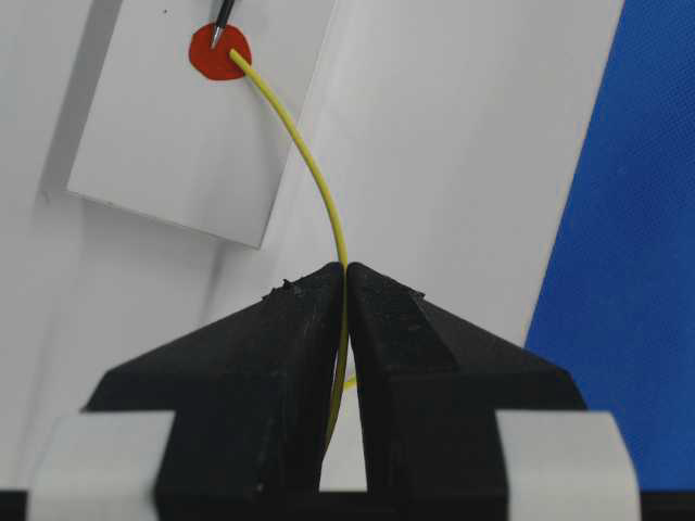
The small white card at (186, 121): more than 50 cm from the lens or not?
No
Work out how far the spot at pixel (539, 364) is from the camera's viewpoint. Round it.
Roughly 8 cm from the viewpoint.
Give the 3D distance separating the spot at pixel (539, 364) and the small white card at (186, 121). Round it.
Close to 13 cm.
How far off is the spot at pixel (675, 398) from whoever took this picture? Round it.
Somewhere near 24 cm.
